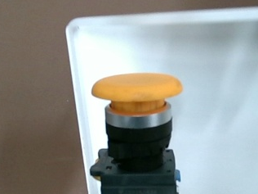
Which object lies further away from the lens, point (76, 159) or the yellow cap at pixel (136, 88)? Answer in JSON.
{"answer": "point (76, 159)"}
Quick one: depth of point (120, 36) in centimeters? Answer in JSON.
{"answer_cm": 21.8}
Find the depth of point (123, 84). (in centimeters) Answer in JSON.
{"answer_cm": 13.8}
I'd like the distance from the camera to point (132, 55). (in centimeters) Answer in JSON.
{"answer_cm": 22.7}
